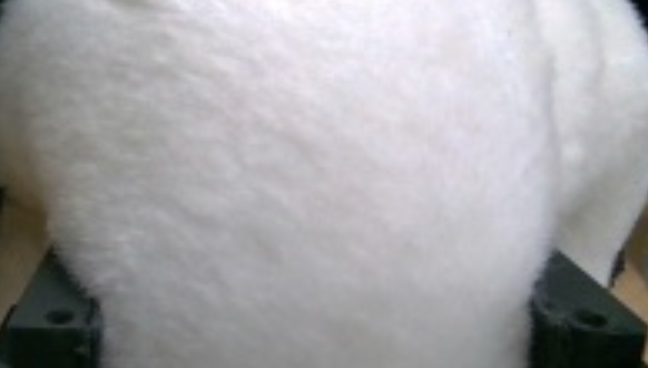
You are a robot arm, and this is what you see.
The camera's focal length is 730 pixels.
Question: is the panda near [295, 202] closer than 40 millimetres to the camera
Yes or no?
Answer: No

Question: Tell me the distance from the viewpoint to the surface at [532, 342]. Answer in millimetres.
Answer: 80

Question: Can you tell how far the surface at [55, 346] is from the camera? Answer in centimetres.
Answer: 6.8

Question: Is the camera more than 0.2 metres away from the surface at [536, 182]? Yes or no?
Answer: No

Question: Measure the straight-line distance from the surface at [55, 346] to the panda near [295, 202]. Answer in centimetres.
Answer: 2.8

